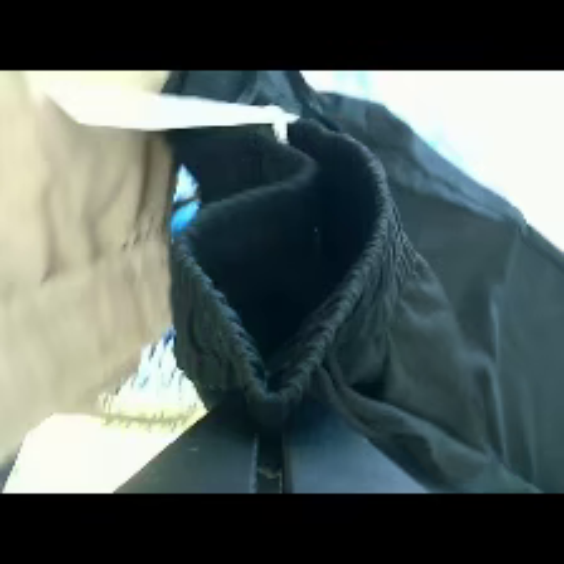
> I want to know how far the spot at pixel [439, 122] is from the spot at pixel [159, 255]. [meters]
0.280
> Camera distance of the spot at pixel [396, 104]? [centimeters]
47.2
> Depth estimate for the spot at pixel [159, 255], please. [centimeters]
33.8
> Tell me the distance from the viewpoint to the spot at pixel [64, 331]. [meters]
0.292
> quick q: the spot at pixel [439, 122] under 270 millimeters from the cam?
no
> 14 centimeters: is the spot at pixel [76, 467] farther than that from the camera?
yes
